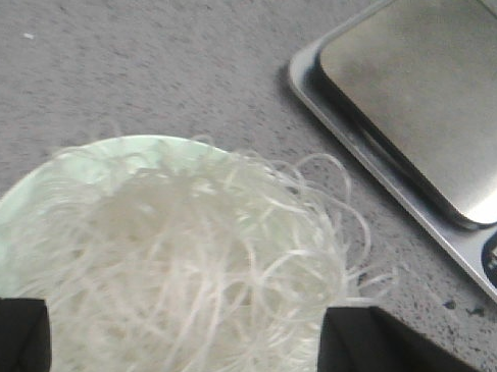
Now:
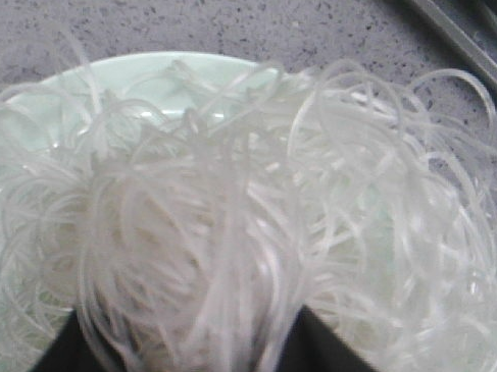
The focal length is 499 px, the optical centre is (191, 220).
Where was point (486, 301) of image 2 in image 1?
[345, 296]
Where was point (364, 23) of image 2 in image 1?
[286, 125]
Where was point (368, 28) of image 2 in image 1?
[288, 128]
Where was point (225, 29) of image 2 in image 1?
[195, 123]
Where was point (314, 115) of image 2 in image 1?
[239, 176]
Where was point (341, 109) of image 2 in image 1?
[257, 174]
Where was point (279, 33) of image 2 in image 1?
[229, 128]
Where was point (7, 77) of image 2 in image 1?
[55, 145]
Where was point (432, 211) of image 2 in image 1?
[311, 238]
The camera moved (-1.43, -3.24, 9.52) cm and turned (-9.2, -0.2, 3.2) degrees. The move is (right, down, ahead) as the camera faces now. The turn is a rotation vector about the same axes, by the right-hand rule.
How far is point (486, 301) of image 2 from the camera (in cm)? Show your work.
Same point in image 1: (345, 296)
Lens distortion: small
Without the rotation = (345, 296) rotated by (9.2, 0.2, -3.2) degrees = (347, 207)
Parallax in x = 347 − 486 = -139 px
Pixels from centre = 347 − 191 = 156 px
Depth = (focal length × move right − pixels from centre × move ahead) / parallax = (499 × (-1.43) − 156 × 9.52) / (-139) = (-713.57 − 1485.12) / (-139) = -2198.69 / (-139) = 15.8 cm
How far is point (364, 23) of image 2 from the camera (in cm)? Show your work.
Same point in image 1: (286, 125)
Lens distortion: small
Without the rotation = (286, 125) rotated by (9.2, 0.2, -3.2) degrees = (284, 33)
Parallax in x = 284 − 364 = -80 px
Pixels from centre = 284 − 191 = 93 px
Depth = (focal length × move right − pixels from centre × move ahead) / parallax = (499 × (-1.43) − 93 × 9.52) / (-80) = (-713.57 − 885.36) / (-80) = -1598.93 / (-80) = 20.0 cm
